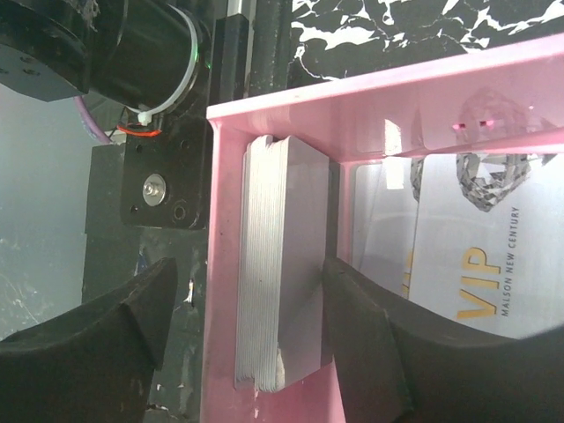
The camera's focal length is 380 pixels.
The camera sees the spot at pixel (x=472, y=138) at a depth of 13.5 cm.
The camera depth at the spot at pixel (x=322, y=32) is 19.2 cm.
From the camera's viewpoint, the closer of the spot at pixel (x=352, y=48) and the spot at pixel (x=474, y=198) is the spot at pixel (x=474, y=198).
From the spot at pixel (x=34, y=280) to the spot at pixel (x=322, y=32) it is 28.9 cm.
Relative to the camera, the spot at pixel (x=470, y=288) sits at a depth of 14.5 cm.
